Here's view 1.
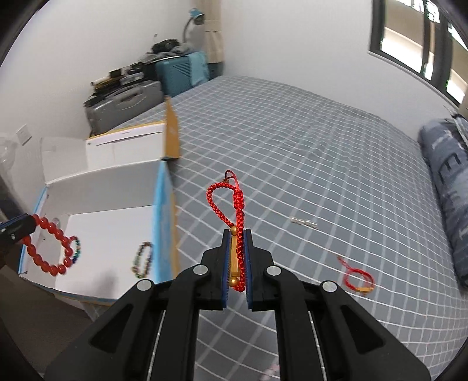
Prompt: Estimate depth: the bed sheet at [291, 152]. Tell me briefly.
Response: Maybe 22.2 in.

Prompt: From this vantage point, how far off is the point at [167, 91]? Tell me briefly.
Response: The depth is 35.9 in.

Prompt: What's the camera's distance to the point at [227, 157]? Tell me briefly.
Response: About 20.5 in.

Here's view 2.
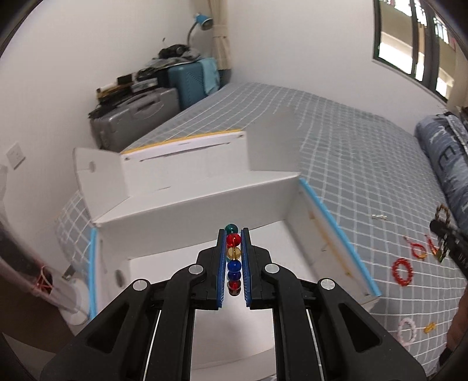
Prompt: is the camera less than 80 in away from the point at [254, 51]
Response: yes

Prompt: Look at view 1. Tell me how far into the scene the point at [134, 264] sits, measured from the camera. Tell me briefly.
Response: It's about 10.9 in away.

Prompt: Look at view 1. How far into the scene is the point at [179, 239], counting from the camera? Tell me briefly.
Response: It's roughly 12.8 in from the lens.

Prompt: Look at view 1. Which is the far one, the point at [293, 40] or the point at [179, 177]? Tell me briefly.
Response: Looks like the point at [293, 40].

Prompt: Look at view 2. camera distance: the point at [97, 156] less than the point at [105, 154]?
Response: yes

